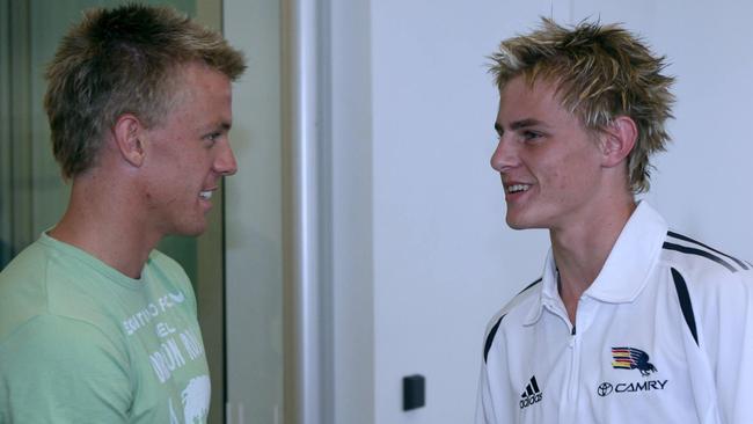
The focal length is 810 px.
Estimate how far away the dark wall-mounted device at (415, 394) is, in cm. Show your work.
Edge pixels: (414, 374), (414, 410)
Physical size ≈ 9.7 cm
Apparent size = 410 − 374 = 36 px
Distance from the camera = focal length × physical size / apparent size = 810 × 9.7 / 36 = 218.2 cm
